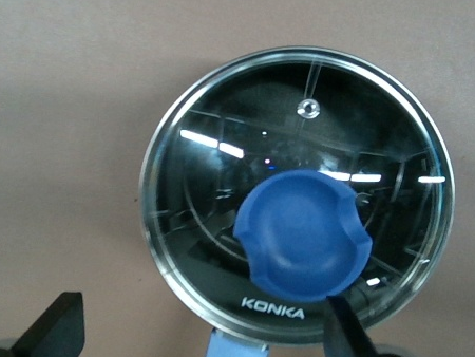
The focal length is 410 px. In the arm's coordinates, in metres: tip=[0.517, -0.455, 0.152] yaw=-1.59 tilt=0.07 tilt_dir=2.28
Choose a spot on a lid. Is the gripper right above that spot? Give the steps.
Lid: pixel (284, 109)
Going straight down, the gripper lands at: (219, 253)
Offset right in the picture ≈ 0.037 m
Offset up in the picture ≈ 0.082 m
Picture right, in the arm's axes = (cos(yaw), sin(yaw)) = (cos(-1.59), sin(-1.59)) = (-0.019, -1.000)
Picture up, in the arm's axes = (-sin(yaw), cos(yaw)) = (1.000, -0.019)
Move = offset right * picture right + offset up * picture up = 0.037 * (-0.019, -1.000) + 0.082 * (1.000, -0.019) = (0.081, -0.039) m
New position = tip + move = (0.517, -0.455) + (0.081, -0.039) = (0.598, -0.494) m
Length of the move = sqrt(0.081^2 + (-0.039)^2) = 0.090 m
Lined up (within 0.02 m)? 0.090 >= 0.02, so no
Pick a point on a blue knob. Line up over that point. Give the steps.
Blue knob: pixel (301, 232)
Going straight down, the gripper lands at: (219, 253)
Offset right in the picture ≈ 0.041 m
Offset up in the picture ≈ 0.027 m
Picture right, in the arm's axes = (cos(yaw), sin(yaw)) = (cos(-1.59), sin(-1.59)) = (-0.019, -1.000)
Picture up, in the arm's axes = (-sin(yaw), cos(yaw)) = (1.000, -0.019)
Move = offset right * picture right + offset up * picture up = 0.041 * (-0.019, -1.000) + 0.027 * (1.000, -0.019) = (0.026, -0.042) m
New position = tip + move = (0.517, -0.455) + (0.026, -0.042) = (0.543, -0.497) m
Length of the move = sqrt(0.026^2 + (-0.042)^2) = 0.049 m
Lined up before the move (within 0.02 m)? 0.049 >= 0.02, so no
